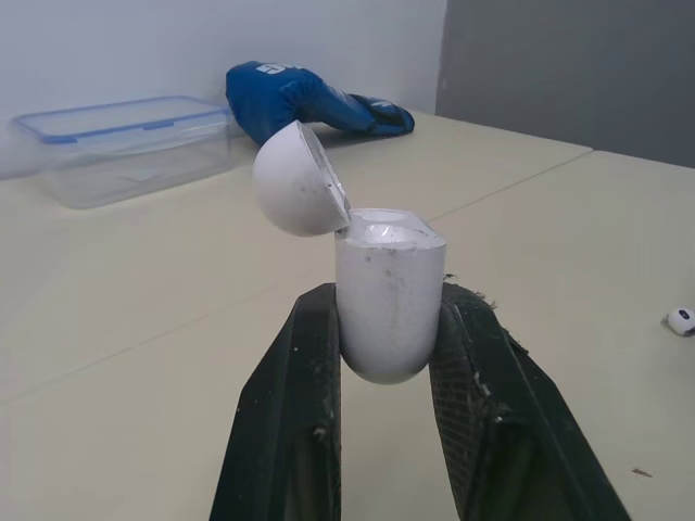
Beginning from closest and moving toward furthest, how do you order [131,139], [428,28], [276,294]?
[276,294]
[131,139]
[428,28]

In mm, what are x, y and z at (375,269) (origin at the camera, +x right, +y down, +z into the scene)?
(5, 1, 71)

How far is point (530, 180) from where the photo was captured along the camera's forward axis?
19.29 inches

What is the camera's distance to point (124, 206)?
42.1 cm

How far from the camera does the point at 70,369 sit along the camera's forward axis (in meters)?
0.23

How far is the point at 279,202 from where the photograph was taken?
0.07 metres

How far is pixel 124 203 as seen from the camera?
426 mm

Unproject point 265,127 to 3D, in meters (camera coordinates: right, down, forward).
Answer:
(-0.099, -0.169, 0.517)

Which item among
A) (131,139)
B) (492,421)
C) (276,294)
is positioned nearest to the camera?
(492,421)

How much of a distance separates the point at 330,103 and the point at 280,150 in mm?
497

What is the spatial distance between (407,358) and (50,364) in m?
0.23

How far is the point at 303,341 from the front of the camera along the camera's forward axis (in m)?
0.07

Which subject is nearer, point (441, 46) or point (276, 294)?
point (276, 294)

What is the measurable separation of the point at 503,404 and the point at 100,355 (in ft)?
0.78

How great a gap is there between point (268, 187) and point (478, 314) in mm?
43

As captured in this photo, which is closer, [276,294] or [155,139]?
[276,294]

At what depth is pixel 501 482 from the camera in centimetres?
6.3

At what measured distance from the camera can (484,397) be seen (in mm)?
61

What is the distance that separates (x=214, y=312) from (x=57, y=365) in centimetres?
8.8

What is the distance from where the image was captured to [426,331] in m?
0.08

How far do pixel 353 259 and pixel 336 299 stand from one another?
0.01 meters

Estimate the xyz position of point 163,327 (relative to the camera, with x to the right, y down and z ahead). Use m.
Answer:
(-0.111, 0.038, 0.256)
